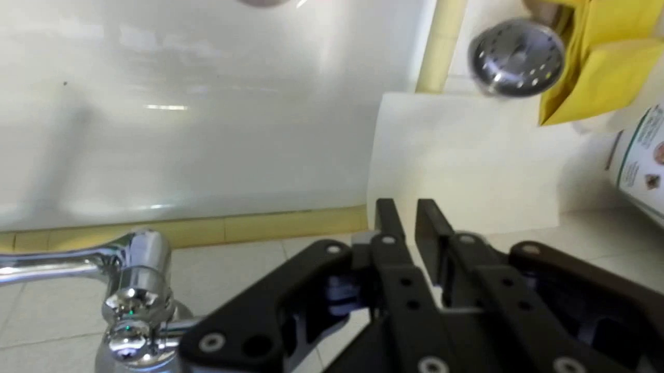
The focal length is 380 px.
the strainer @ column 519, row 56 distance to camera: 35.2 centimetres
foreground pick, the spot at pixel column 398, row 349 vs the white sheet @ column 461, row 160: the spot at pixel column 398, row 349
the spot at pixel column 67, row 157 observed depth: 35.3 centimetres
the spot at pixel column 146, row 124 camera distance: 35.4 centimetres
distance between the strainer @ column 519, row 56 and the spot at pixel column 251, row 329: 36.0 centimetres
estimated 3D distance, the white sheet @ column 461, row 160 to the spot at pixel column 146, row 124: 32.1 centimetres
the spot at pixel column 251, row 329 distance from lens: 8.8 centimetres
